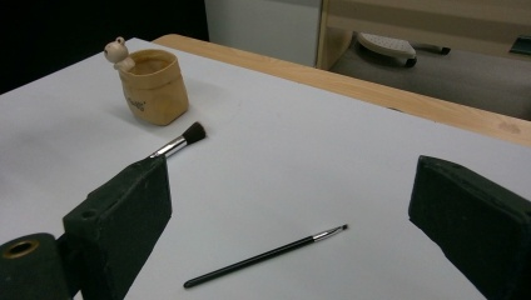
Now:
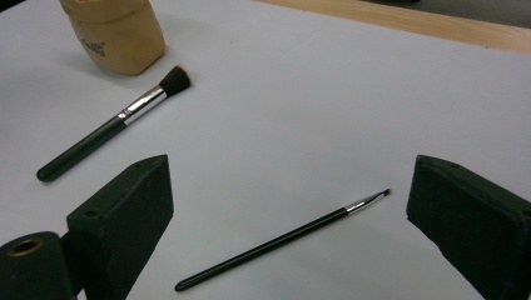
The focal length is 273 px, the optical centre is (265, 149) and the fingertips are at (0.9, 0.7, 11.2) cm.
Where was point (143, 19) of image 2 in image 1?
[176, 87]
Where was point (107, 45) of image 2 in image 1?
[147, 104]
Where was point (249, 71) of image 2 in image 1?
[252, 129]
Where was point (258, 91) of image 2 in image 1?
[258, 145]
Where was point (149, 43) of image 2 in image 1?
[178, 103]
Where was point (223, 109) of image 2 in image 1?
[229, 157]
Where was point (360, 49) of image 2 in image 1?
[339, 116]
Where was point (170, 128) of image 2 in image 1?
[188, 168]
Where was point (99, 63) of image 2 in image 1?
[137, 115]
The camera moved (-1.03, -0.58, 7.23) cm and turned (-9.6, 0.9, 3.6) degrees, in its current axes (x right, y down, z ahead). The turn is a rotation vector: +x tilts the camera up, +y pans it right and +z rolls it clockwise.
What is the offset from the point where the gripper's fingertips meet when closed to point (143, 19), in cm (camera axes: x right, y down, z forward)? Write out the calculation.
Match in image 1: (176, 87)
Lens distortion: small, but the parallax is too slight for a reliable depth
Depth ≈ 25.6 cm
Right of the camera = (x - centre x) · depth / focal length = (143 - 265) · 25.6 / 273 = -11.4 cm
Down from the camera = (y - centre y) · depth / focal length = (19 - 149) · 25.6 / 273 = -12.2 cm
From the fingertips = (right, down, depth) - fingertips = (-11.4, -12.2, 25.6) - (0.9, 0.7, 11.2) = (-12.3, -12.9, 14.4) cm
Between the fingers? no
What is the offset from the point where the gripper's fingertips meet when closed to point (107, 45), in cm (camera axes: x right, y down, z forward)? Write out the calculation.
Match in image 1: (147, 104)
Lens distortion: small
Without the rotation = (147, 104) rotated by (9.6, -0.9, -3.6) degrees = (133, 63)
Shift in x = 133 - 107 = 26 px
Pixels from centre = 133 - 265 = -132 px
Depth = (focal length · move right - pixels from centre · move ahead) / shift = (273 · (-1.03) - (-132) · 7.23) / 26 = (-281.19 - (-954.36)) / 26 = 673.17 / 26 = 25.9 cm
Right of the camera ≈ -15.2 cm
Down from the camera ≈ -10.0 cm
From the fingertips = (right, down, depth) - fingertips = (-15.2, -10.0, 25.9) - (0.9, 0.7, 11.2) = (-16.1, -10.7, 14.7) cm
Between the fingers? no
